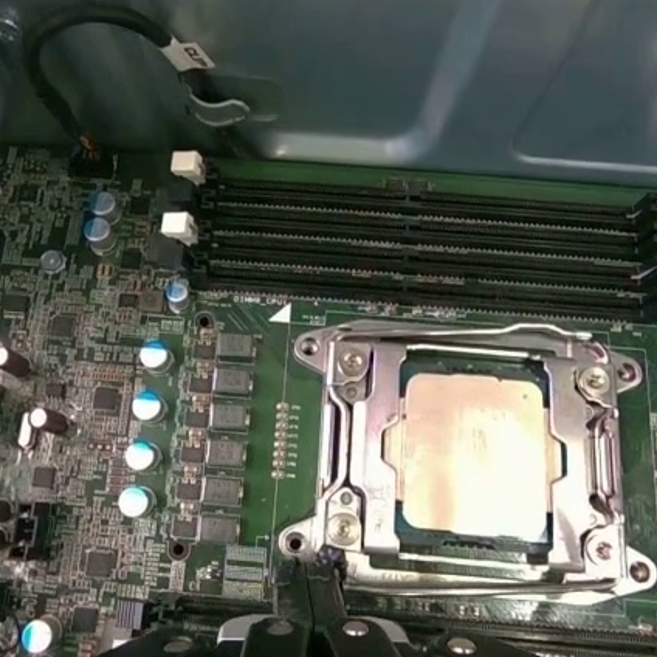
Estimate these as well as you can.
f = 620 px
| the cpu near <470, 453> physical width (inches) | 1.8 |
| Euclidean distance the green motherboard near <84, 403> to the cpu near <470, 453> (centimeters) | 11.2 |
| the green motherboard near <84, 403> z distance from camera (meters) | 0.182 |
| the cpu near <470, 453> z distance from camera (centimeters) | 16.9 |
